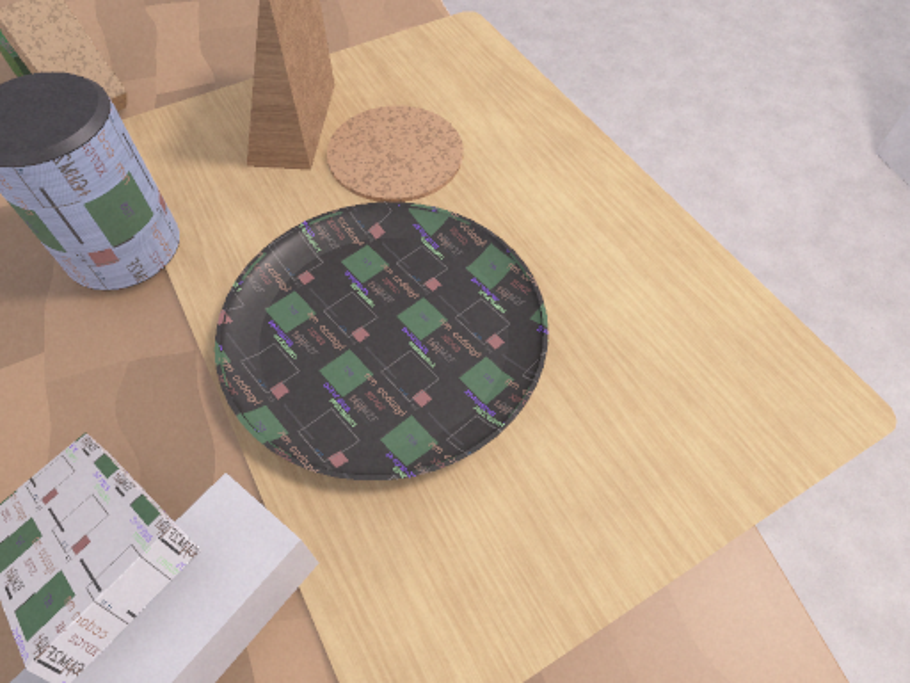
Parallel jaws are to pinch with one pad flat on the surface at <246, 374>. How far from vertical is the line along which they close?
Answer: 23 degrees
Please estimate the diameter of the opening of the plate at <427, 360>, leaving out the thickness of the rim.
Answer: 19.1 cm
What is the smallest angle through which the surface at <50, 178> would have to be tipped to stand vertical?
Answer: 0 degrees
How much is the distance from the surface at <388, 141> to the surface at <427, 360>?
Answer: 19.4 cm
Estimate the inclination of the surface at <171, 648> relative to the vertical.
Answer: 90 degrees
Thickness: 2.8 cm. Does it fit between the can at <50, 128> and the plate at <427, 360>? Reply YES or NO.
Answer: YES
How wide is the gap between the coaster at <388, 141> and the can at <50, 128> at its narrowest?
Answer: 11.3 cm
